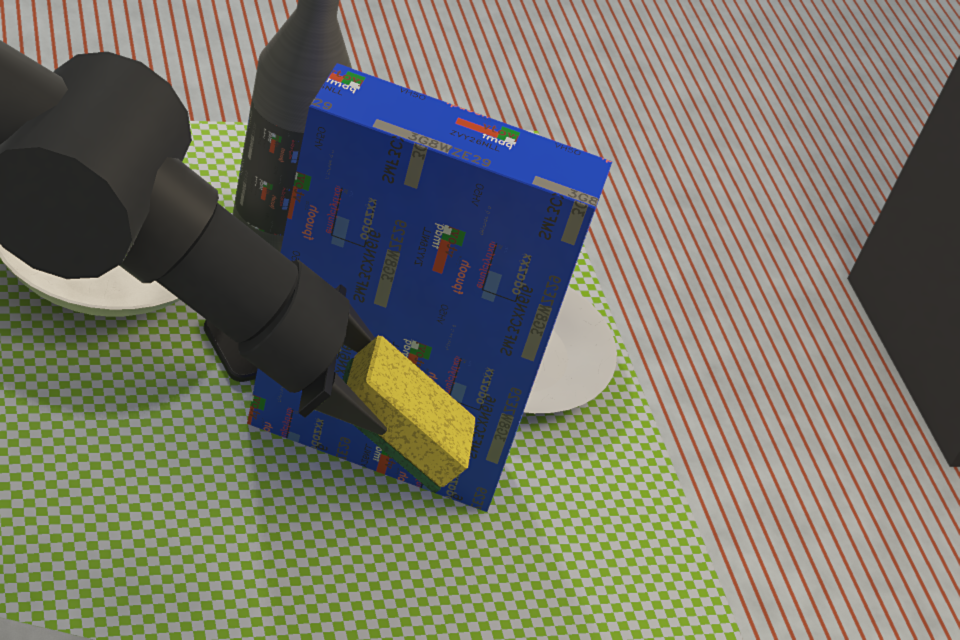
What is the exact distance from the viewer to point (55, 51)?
2770 mm

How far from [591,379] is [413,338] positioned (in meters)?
0.25

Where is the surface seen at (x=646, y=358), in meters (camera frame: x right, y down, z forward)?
(0.247, 0.057, 2.562)

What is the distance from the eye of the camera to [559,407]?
4.592ft

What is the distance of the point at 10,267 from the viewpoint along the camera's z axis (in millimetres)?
1338

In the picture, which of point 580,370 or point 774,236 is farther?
point 774,236

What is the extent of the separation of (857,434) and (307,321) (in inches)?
65.05

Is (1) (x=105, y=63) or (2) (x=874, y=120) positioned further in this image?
(2) (x=874, y=120)

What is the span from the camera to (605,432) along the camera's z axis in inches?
55.89

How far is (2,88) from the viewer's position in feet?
3.19

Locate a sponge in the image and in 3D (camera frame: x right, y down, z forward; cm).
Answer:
(411, 414), at (-4.3, 5.9, 108.1)

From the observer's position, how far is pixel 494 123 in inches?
45.68

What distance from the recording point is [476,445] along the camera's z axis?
1.28 metres

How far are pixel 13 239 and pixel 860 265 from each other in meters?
1.97

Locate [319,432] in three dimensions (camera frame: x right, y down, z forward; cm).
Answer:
(-12.3, 8.6, 132.2)

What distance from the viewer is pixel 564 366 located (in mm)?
1459

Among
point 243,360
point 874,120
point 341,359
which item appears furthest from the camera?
point 874,120

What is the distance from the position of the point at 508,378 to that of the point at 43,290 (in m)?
0.37
